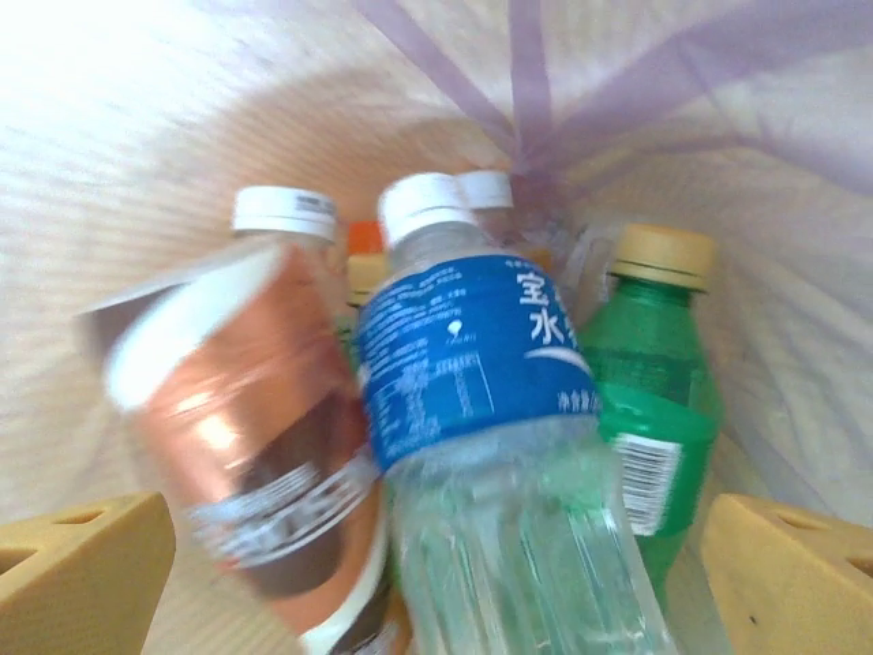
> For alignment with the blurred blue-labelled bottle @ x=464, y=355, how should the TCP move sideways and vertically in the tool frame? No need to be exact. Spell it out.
right by one centimetre, up by one centimetre
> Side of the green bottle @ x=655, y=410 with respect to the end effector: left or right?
right
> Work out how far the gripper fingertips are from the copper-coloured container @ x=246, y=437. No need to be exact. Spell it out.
five centimetres
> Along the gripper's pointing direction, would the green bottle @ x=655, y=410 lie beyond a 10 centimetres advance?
nope
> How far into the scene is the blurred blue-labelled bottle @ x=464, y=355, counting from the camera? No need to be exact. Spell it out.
thirteen centimetres
